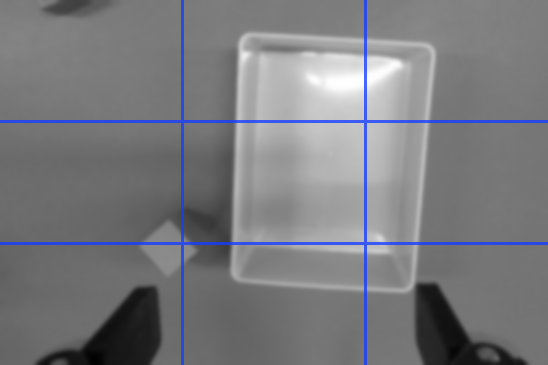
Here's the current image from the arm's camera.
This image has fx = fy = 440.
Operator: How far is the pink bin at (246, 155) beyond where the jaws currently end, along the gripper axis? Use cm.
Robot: Roughly 43.9 cm ahead of the tips.
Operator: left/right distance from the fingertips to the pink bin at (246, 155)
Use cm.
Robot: That's 8.1 cm to the left.
